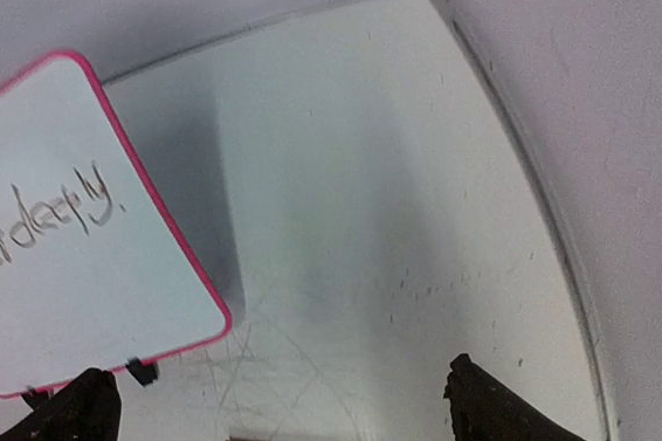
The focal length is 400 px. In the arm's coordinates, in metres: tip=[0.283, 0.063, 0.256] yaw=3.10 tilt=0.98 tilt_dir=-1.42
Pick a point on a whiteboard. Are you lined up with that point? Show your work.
Whiteboard: pixel (57, 268)
Spot straight below the gripper: (363, 390)
Offset right in the picture ≈ -0.240 m
Offset up in the picture ≈ 0.090 m
Picture right, in the arm's axes = (cos(yaw), sin(yaw)) = (cos(3.10), sin(3.10)) = (-0.999, 0.042)
Picture up, in the arm's axes = (-sin(yaw), cos(yaw)) = (-0.042, -0.999)
Move = offset right × picture right + offset up × picture up = -0.240 × (-0.999, 0.042) + 0.090 × (-0.042, -0.999) = (0.236, -0.100) m
Target = tip + move = (0.283, 0.063) + (0.236, -0.100) = (0.519, -0.037) m
Length of the move = √(0.236² + (-0.100)²) = 0.256 m
Lined up (within 0.02 m)? 0.256 ≥ 0.02, so no
